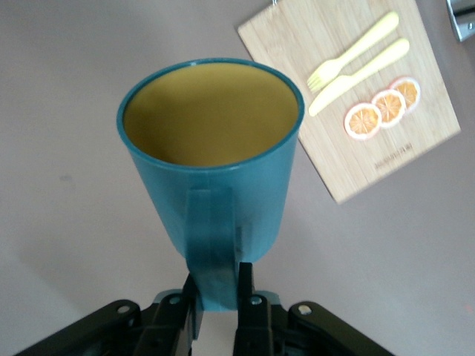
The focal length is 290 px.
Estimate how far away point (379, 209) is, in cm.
53.6
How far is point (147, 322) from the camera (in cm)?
11.2
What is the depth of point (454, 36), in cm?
44.5
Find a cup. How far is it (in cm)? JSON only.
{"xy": [208, 126], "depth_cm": 16.9}
